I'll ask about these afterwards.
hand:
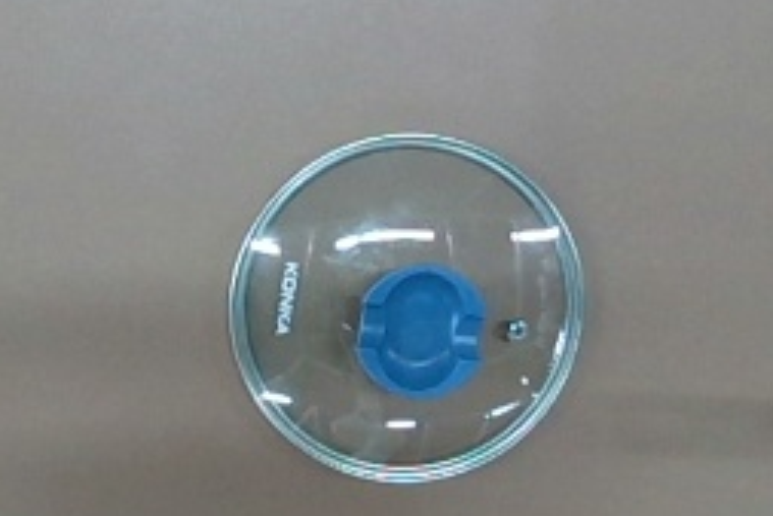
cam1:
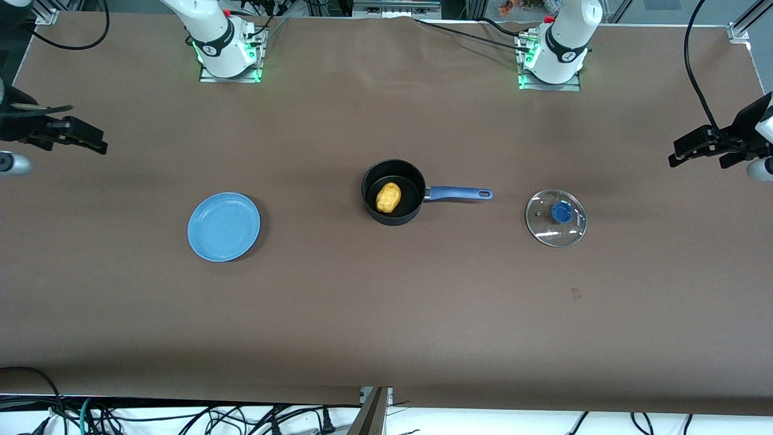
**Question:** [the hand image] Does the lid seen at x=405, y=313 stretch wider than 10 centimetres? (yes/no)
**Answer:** Yes.

